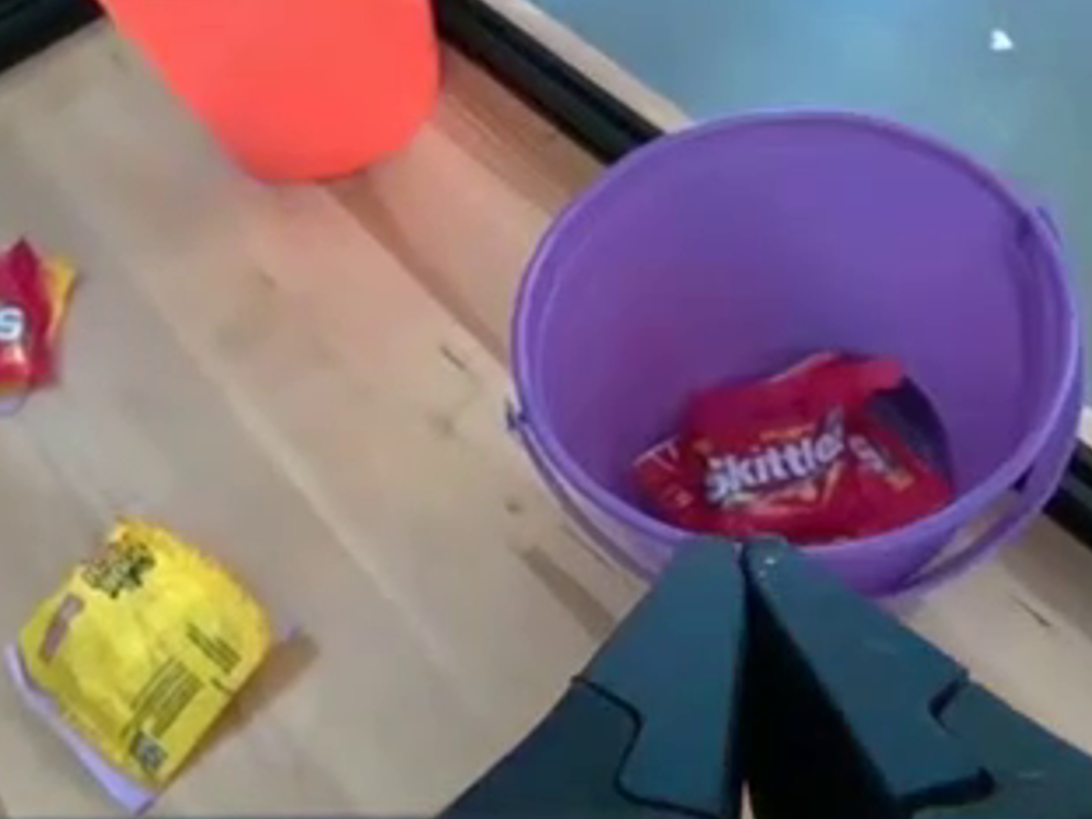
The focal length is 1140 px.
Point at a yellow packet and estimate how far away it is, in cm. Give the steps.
Location: (134, 656)
Edges: (66, 737), (216, 565)
Size in the image = sqrt((216 - 66)^2 + (737 - 565)^2) = 228 px
Real size: about 7.2 cm
Depth = focal length * real size / size in the image = 1140 * 7.2 / 228 = 36.0 cm
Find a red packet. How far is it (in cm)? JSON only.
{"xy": [796, 460], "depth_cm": 37.1}
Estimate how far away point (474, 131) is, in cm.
51.4
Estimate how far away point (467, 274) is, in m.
0.468
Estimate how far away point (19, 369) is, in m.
0.454
